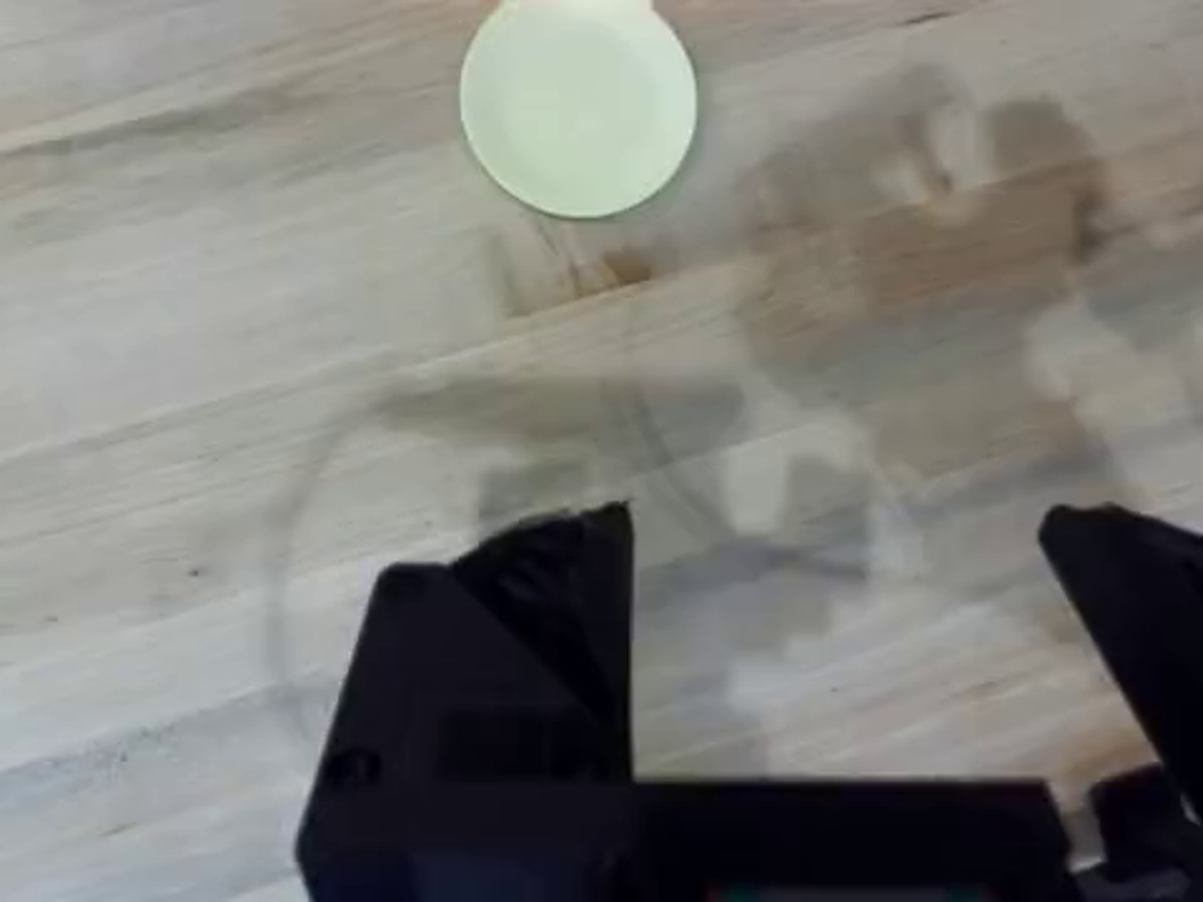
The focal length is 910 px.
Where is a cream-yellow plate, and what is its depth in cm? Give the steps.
Location: (575, 73)
Opposite edges: (462, 108), (695, 108)
Apparent span = 695 − 462 = 233 px
Real span ≈ 11.3 cm
Distance = focal length × real span ÷ apparent span = 910 × 11.3 ÷ 233 = 44.1 cm
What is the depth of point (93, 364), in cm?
42.8
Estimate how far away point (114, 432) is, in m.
0.429
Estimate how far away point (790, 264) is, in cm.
46.2
